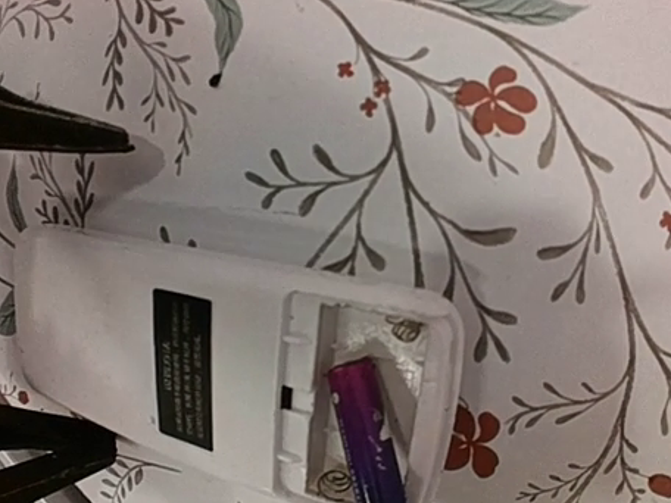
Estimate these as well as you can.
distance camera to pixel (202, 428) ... 10.8 cm
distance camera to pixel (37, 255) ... 12.6 cm
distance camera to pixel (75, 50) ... 14.1 cm
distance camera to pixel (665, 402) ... 8.6 cm
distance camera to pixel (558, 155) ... 9.2 cm
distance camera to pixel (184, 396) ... 10.9 cm
